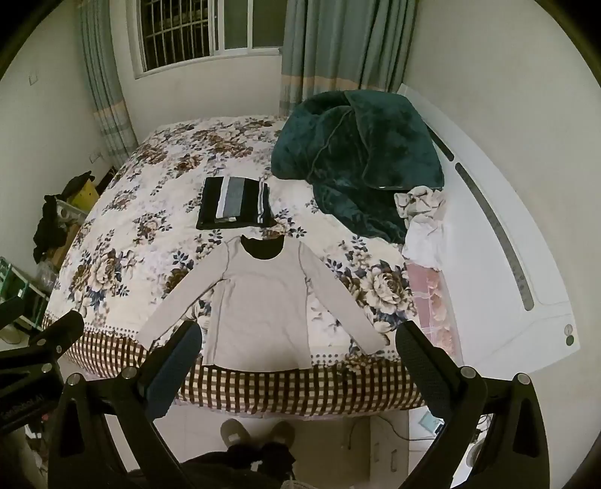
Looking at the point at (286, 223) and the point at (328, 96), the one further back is the point at (328, 96).
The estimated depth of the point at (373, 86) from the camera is 1.231 meters.
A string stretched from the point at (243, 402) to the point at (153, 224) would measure 0.713 meters.
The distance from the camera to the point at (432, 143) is 0.787 meters.
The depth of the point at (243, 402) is 0.458 meters.
